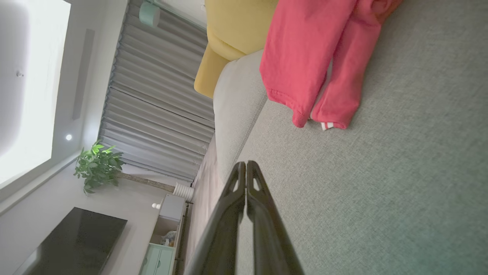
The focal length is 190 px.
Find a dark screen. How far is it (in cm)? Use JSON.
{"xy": [72, 241], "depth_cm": 210.5}
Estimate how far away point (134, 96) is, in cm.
344.7
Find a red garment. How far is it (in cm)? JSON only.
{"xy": [309, 57], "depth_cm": 19.0}
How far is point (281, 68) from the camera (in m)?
0.248
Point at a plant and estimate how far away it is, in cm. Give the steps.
Location: (97, 166)
Opposite edges: (90, 193), (105, 146)
Span in pixels = sqrt((105 - 90)**2 + (193 - 146)**2) = 49 px
Physical span ~ 78.5 cm
Depth = focal length * physical span / span in pixels = 190 * 78.5 / 49 = 304.4 cm
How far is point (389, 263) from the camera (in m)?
0.115
